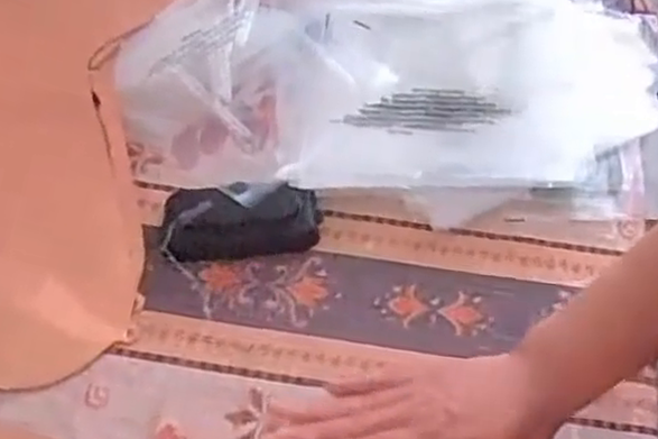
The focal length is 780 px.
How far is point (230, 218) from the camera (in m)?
0.534
